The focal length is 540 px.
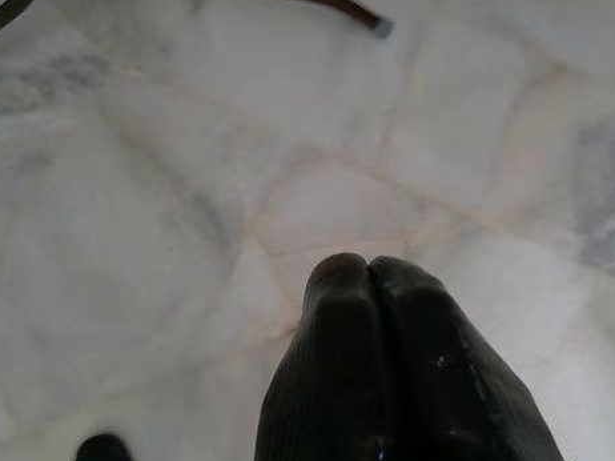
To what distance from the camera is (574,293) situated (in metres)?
0.65

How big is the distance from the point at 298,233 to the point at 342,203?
0.07m

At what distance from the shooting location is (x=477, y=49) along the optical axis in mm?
758

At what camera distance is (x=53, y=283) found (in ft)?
2.27

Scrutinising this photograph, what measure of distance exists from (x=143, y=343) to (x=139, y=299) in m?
0.06

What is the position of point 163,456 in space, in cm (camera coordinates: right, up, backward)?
(-17.0, -26.6, -62.7)

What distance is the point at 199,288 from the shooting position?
2.221 feet

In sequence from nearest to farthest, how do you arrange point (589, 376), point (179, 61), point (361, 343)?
point (361, 343) < point (589, 376) < point (179, 61)

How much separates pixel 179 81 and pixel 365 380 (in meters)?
0.78

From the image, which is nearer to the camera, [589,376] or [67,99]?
[589,376]

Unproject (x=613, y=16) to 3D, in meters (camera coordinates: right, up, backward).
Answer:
(0.448, 0.313, -0.784)

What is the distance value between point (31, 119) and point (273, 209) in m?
0.40

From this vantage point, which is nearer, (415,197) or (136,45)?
(415,197)

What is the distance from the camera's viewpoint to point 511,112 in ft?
2.35

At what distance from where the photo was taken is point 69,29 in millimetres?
827

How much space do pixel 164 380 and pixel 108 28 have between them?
535 millimetres

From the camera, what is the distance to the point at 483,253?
665 millimetres

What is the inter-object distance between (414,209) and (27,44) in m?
0.64

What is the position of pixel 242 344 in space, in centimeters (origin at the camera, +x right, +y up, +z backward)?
(-7.9, -14.0, -65.5)

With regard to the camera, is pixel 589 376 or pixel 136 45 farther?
pixel 136 45

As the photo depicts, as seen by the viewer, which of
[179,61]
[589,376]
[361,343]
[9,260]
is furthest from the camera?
[179,61]

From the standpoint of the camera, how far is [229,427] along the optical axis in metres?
0.63

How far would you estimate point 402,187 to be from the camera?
27.24 inches
